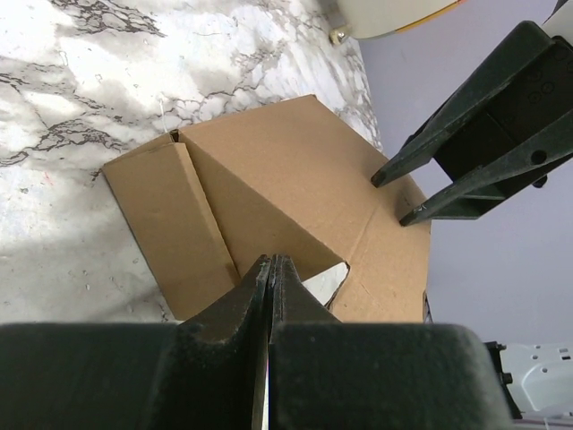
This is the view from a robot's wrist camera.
the spot at (97,29) camera range: 184 mm
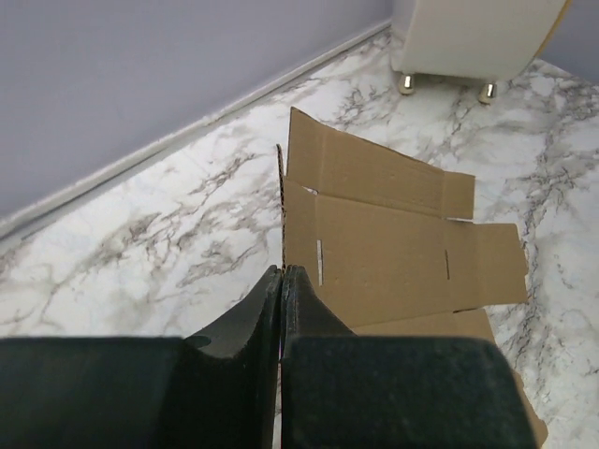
the spot at (77,163) camera range: 440 mm
